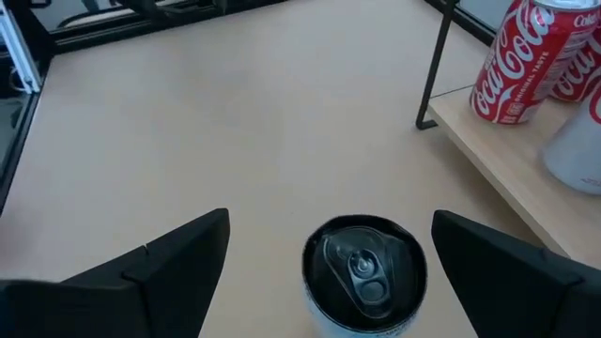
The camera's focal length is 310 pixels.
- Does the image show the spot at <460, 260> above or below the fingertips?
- Below
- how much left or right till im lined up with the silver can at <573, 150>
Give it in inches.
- Right: 8.6 inches
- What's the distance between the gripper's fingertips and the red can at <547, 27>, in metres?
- 0.263 metres
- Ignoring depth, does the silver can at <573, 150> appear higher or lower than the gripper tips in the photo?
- Higher
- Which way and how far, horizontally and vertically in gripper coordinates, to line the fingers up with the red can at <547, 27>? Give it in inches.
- Right: 7.3 inches and up: 3.1 inches
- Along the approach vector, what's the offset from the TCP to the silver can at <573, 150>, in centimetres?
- 15.0 centimetres
